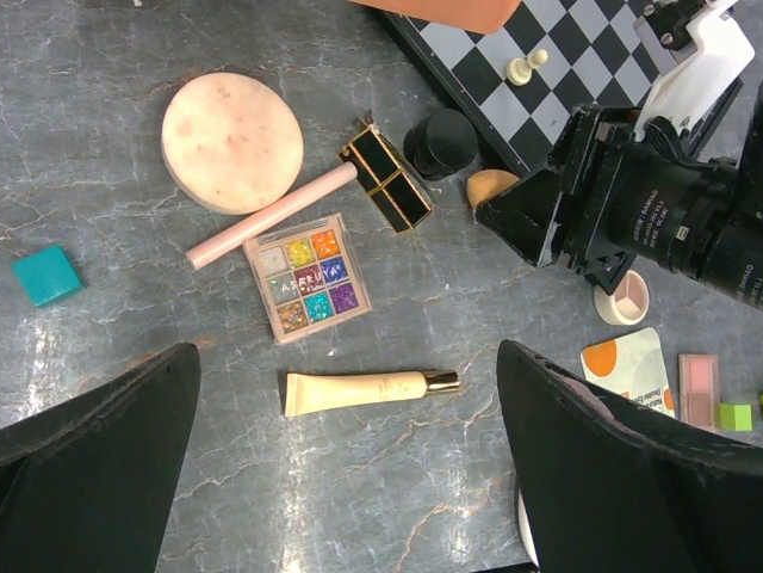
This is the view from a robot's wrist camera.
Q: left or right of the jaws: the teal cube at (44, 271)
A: Confirmed: left.
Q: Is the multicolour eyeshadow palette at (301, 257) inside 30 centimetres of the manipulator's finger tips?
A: Yep
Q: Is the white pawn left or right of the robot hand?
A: Right!
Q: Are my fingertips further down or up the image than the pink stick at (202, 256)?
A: In the image, the fingertips appear further down.
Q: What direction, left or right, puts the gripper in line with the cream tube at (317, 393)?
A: Going by the photo, left.
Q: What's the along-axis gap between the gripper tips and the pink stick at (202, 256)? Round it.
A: 13 centimetres more.
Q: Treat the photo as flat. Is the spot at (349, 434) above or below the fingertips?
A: The spot at (349, 434) appears below the fingertips in the photo.
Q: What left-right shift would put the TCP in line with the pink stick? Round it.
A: 9 centimetres to the left to line up with the pink stick.
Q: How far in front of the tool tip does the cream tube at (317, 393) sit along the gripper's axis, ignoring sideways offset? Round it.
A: 8 centimetres or so.
